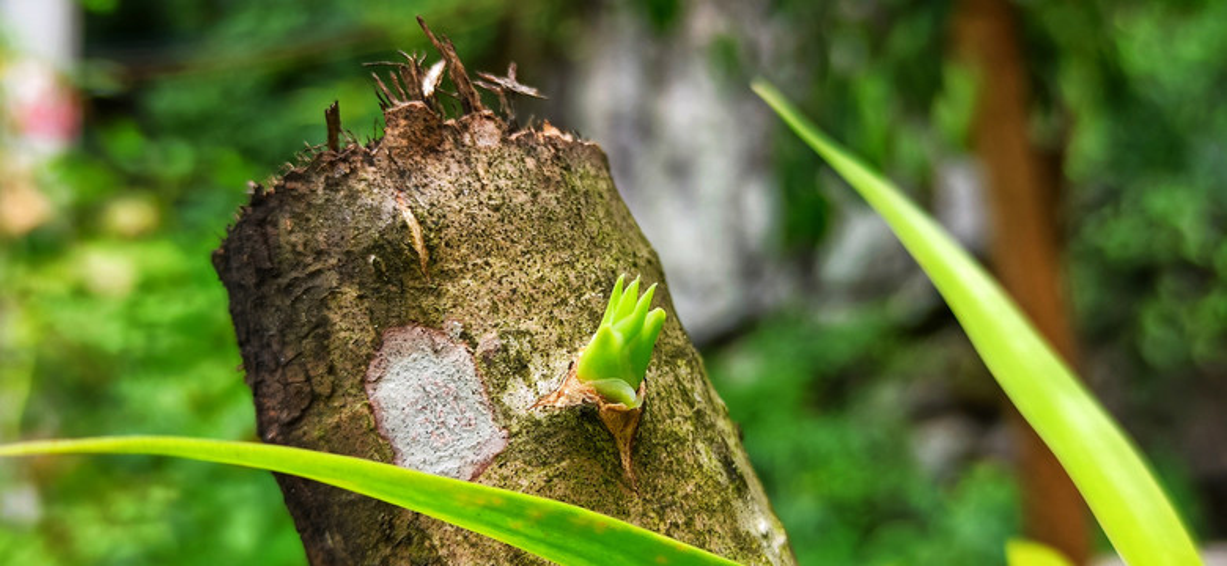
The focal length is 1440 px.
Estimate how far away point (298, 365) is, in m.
0.283
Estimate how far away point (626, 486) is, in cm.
28.0
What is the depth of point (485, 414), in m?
0.284
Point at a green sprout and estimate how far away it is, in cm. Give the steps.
Location: (622, 345)
Endpoints: (606, 398), (637, 277)
Apparent size = √((637 − 606)² + (398 − 277)²) = 125 px
Physical size ≈ 2.3 cm
Distance from the camera = focal length × physical size / apparent size = 1440 × 2.3 / 125 = 26.5 cm
